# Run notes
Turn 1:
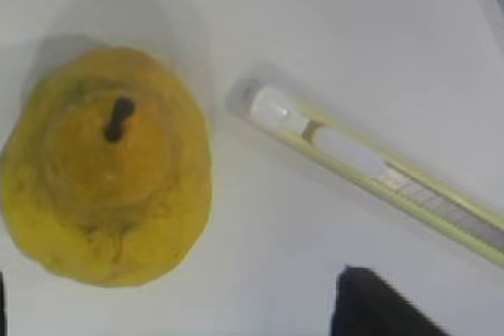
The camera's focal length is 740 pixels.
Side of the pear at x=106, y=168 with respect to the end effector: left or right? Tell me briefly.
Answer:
Left, I think.
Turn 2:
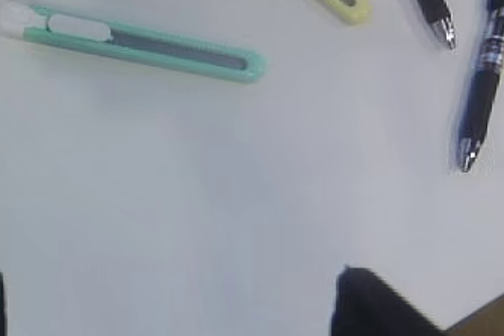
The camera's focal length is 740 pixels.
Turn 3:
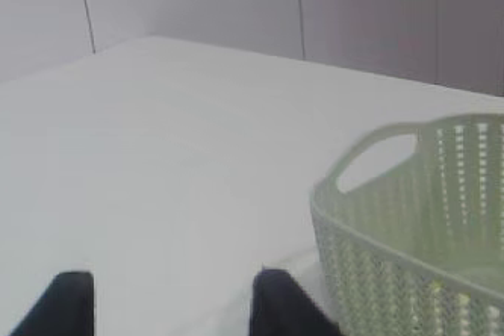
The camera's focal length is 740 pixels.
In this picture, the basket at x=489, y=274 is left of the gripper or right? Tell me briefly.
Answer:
Should be right.
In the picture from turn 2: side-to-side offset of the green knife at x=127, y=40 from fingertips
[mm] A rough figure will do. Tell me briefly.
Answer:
About 18 mm to the left, I think.
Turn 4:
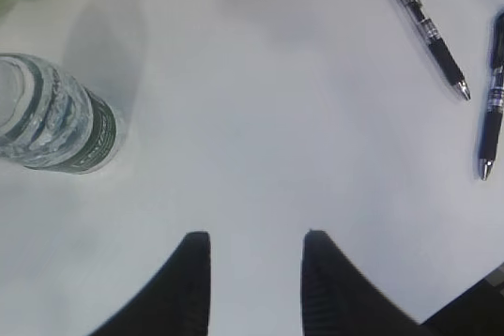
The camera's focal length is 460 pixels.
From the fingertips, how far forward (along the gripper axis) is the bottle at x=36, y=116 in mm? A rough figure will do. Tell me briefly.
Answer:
About 124 mm along the axis.
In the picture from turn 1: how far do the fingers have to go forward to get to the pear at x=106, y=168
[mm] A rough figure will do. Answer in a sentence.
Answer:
It's 65 mm.
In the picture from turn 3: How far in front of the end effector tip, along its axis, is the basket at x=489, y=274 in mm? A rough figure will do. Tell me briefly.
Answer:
About 270 mm, forward only.
